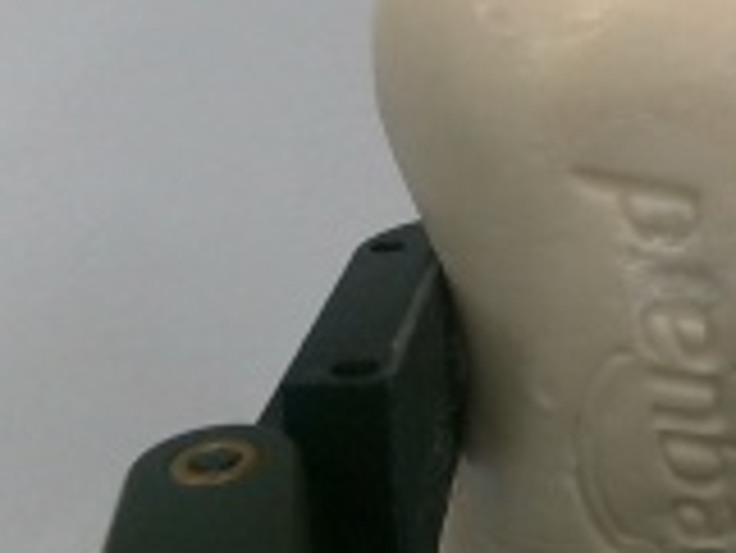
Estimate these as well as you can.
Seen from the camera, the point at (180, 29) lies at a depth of 0.220 m.
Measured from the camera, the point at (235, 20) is 0.219 m away.
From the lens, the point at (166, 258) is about 0.206 m away.
